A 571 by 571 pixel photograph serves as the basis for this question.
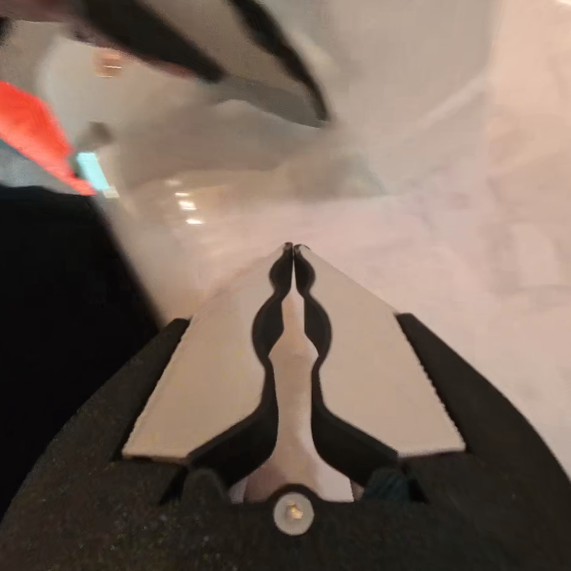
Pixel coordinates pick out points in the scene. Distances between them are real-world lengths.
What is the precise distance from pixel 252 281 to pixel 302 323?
8.1cm

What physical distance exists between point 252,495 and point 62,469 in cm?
15.3

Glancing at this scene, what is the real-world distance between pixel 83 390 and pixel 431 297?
169 millimetres

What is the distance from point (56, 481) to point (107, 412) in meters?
0.01

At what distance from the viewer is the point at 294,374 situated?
187 millimetres

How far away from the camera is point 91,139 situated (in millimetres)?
281

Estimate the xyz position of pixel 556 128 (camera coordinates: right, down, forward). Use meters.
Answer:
(0.118, -0.068, 0.151)

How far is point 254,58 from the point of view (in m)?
0.16

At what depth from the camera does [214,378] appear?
0.08 m

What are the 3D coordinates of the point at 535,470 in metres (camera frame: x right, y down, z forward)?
(0.043, 0.032, 0.060)

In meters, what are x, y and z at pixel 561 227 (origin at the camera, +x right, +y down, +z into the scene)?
(0.118, -0.025, 0.148)

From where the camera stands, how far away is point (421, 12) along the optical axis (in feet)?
0.35

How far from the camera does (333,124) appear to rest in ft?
0.64

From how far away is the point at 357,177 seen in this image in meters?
0.19

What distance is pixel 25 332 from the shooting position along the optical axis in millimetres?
168

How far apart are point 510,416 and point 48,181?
1958mm

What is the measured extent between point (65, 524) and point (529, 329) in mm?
169

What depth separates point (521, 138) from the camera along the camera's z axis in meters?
0.16
